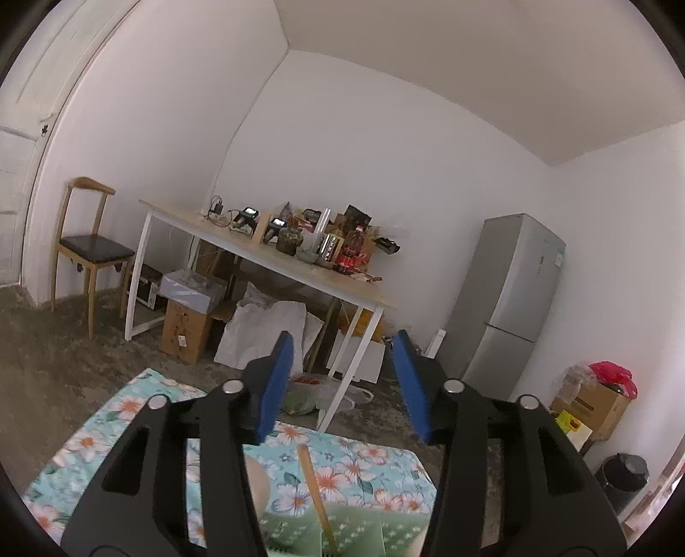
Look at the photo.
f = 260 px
- Between the grey fridge at (505,309) and the white spoon at (257,484), which is at greater depth?
- the grey fridge
- Using depth, how far is the white spoon at (257,484) from the white-legged table at (266,257) in m?
- approx. 0.86 m
- depth from camera for the white-legged table at (266,257)
Answer in m.
- approx. 0.95 m
- Give an estimate of the distance between the grey fridge at (505,309) and point (490,363). Answer in m.
- approx. 0.43 m
- From the camera, how far is point (520,307) in m?
- approx. 1.65 m
